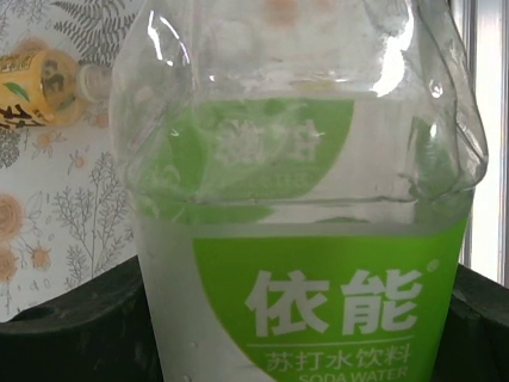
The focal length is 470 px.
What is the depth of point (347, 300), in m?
0.069
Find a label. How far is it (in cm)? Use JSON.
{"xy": [337, 316], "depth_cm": 7.0}
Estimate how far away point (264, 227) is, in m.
0.065
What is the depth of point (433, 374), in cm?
8.5
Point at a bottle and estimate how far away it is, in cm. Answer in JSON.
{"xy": [32, 88], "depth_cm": 35.8}
